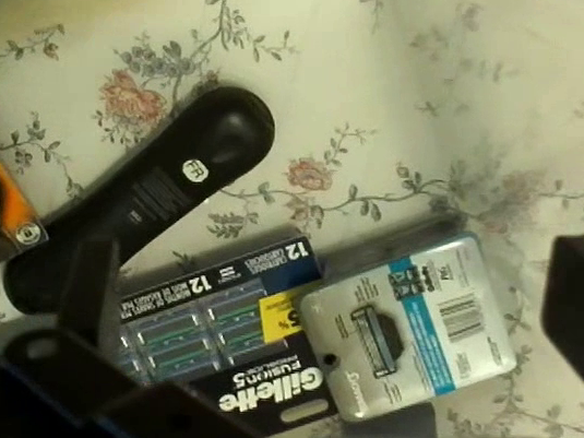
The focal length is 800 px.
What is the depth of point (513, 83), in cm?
45.3
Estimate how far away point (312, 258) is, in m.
0.469
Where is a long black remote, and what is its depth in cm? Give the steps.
Location: (213, 142)
Opposite edges: (16, 306), (262, 101)
Size in the image = sqrt((262 - 16)^2 + (306 - 101)^2) = 320 px
Actual size: about 18.8 cm
Distance from the camera = focal length * actual size / size in the image = 800 * 18.8 / 320 = 47.0 cm
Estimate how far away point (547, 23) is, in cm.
44.2
